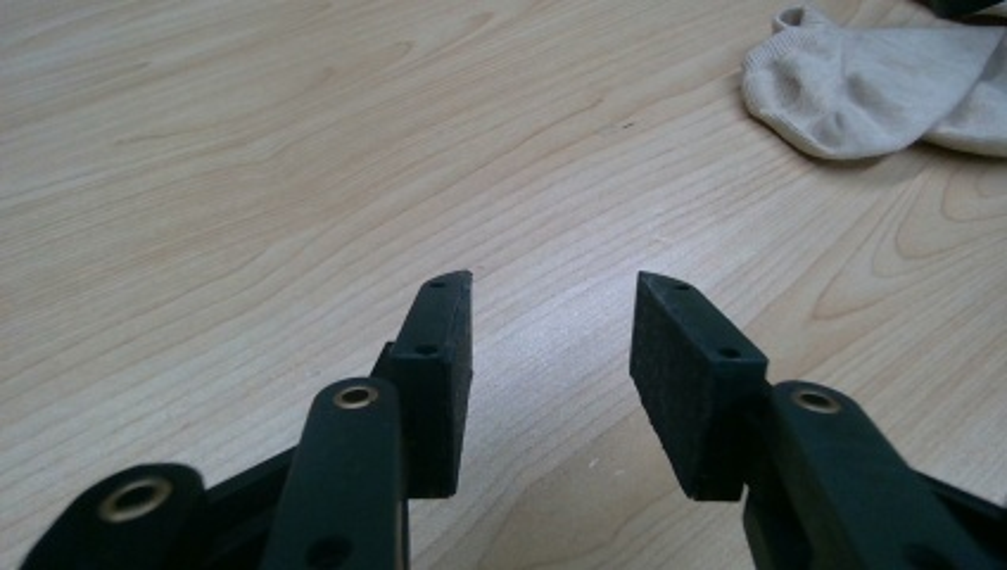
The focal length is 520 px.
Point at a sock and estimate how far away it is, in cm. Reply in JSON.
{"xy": [851, 89], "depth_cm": 22.8}
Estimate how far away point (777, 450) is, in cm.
6.5
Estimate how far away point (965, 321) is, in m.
0.162
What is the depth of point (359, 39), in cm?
26.2
